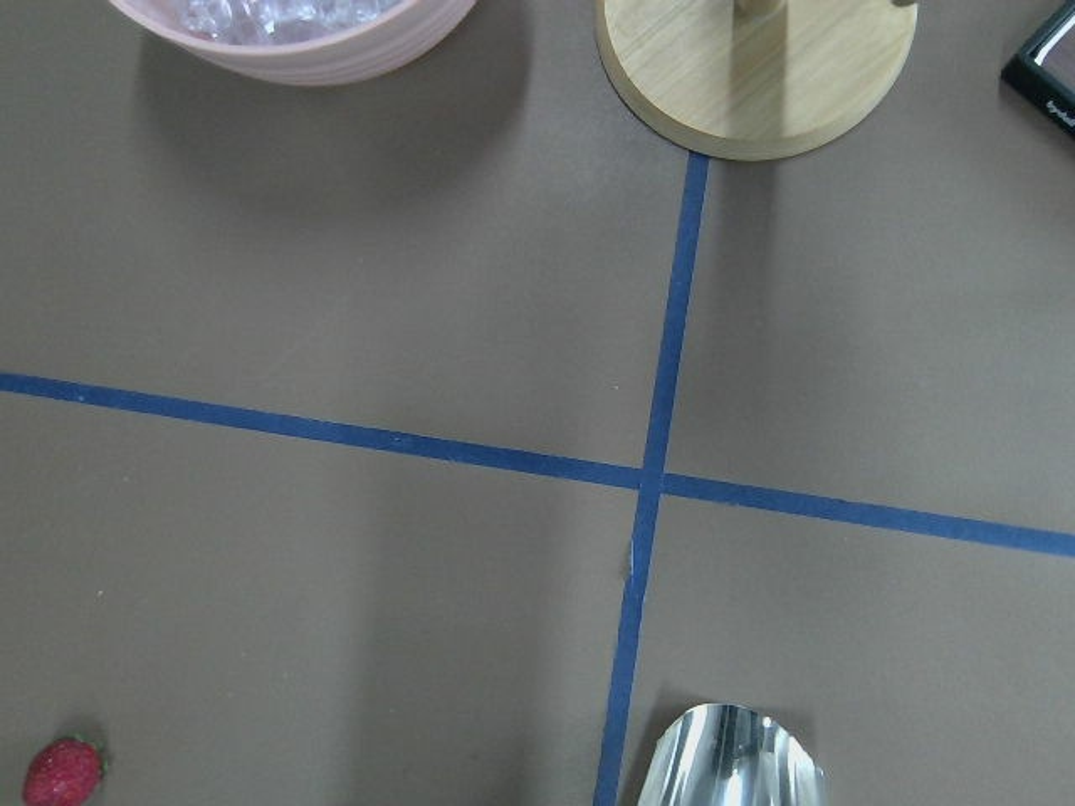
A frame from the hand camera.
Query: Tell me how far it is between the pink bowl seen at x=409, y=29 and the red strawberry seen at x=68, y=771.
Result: 373 mm.
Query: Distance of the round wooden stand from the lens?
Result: 371 mm.
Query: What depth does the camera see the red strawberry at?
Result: 363 mm.
